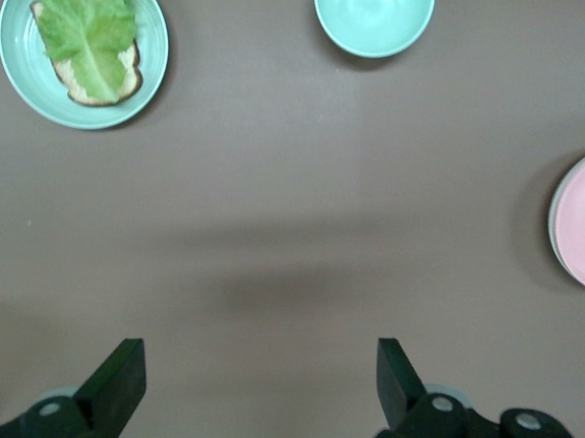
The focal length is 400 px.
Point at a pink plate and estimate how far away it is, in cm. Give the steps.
Pixel: (579, 219)
Edge pixels: (578, 162), (578, 280)
Span in the image = 280 − 162 = 118 px
Physical span ≈ 15.7 cm
Distance from the camera = focal length × physical span ÷ span in the image = 400 × 15.7 ÷ 118 = 53.2 cm
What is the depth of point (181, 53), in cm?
48.7
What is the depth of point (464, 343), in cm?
54.3
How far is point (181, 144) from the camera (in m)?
0.50
